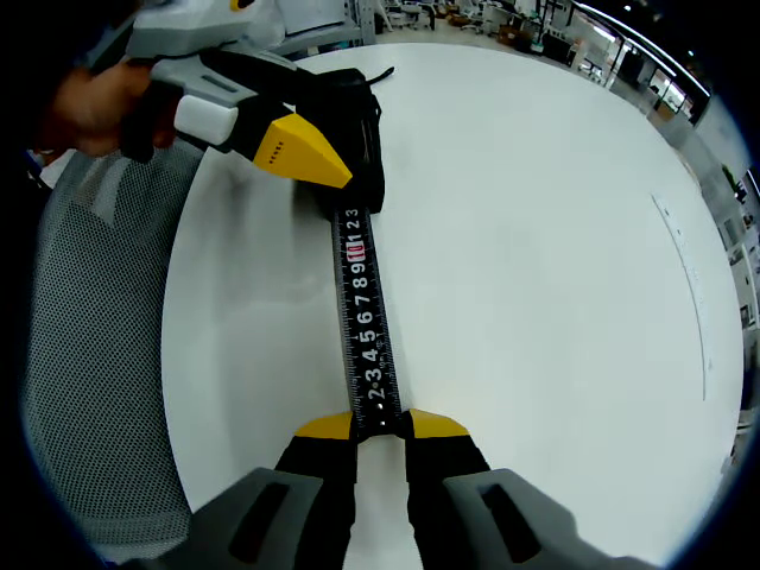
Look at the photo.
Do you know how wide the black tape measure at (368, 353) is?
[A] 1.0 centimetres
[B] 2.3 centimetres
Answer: B
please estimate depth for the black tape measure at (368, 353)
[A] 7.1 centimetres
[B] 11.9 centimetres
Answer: B
